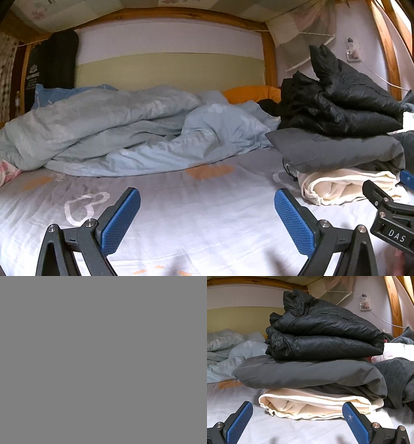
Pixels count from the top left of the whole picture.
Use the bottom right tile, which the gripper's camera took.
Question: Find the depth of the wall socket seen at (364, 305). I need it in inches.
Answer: 28.2 inches.

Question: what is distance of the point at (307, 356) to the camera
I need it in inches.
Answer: 8.1 inches.

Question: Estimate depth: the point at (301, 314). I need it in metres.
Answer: 0.232 metres.

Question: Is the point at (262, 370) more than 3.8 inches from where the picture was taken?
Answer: Yes.

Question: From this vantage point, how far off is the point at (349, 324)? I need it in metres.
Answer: 0.200 metres.

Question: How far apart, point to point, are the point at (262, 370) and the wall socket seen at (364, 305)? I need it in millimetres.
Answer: 883 millimetres.

